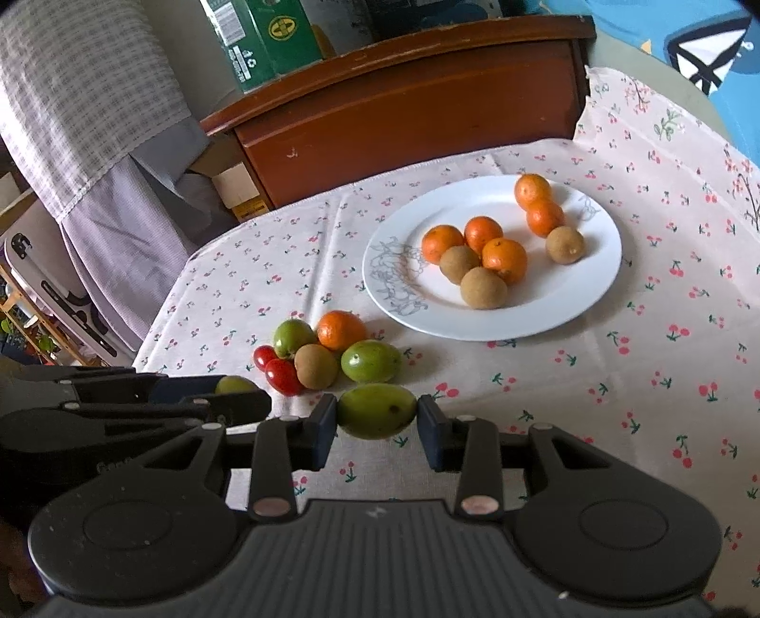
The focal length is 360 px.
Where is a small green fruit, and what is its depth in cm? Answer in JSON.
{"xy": [294, 333], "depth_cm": 24.2}
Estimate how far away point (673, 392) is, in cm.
13.8
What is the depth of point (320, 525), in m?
0.052
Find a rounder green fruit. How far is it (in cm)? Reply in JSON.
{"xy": [370, 410], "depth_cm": 13.5}
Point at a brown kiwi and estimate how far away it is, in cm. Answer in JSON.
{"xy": [481, 288], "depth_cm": 21.2}
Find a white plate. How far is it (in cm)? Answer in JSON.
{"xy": [410, 288], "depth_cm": 25.6}
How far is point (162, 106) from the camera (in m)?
0.499
